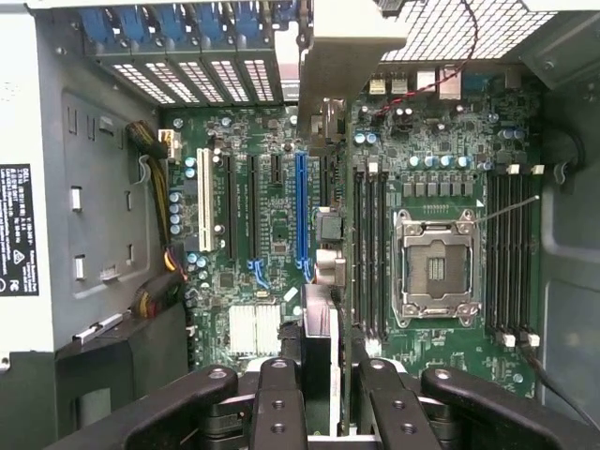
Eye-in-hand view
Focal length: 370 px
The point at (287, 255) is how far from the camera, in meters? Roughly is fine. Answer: 0.32
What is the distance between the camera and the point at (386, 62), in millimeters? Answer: 278
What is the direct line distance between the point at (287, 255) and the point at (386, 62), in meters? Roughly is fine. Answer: 0.17
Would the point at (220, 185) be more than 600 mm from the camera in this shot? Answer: No.
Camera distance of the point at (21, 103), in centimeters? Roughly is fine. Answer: 18
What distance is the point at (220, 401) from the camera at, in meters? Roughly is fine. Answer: 0.10
